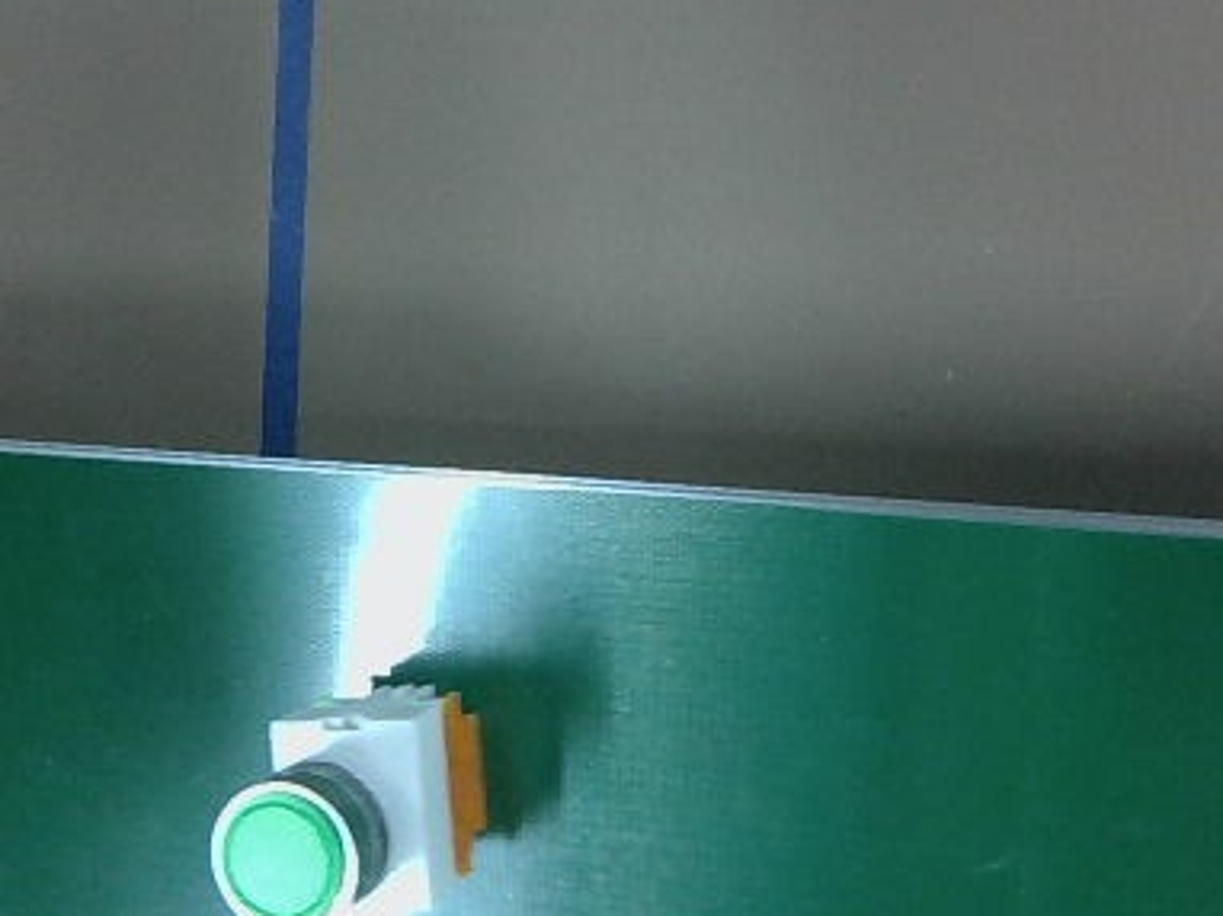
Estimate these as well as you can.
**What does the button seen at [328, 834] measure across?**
Around 2.8 cm, I'd say.

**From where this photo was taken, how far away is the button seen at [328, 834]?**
Depth: 27.0 cm.

